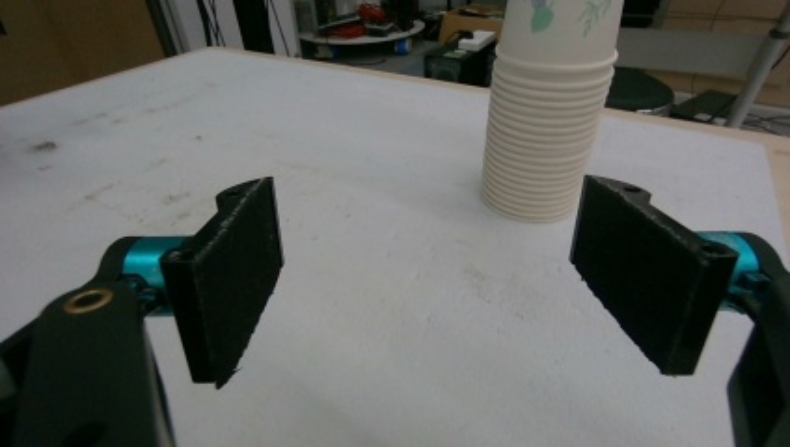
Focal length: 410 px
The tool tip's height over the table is 0.10 m.
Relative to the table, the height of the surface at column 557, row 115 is 0.08 m.
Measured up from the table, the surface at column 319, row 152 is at 0.00 m.
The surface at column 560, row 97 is 0.09 m above the table.
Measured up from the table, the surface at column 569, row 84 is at 0.10 m.
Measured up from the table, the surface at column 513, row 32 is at 0.12 m.
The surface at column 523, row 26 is 0.13 m above the table.
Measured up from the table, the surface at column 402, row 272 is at 0.00 m.
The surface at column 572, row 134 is 0.07 m above the table.
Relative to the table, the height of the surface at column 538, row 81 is 0.10 m.
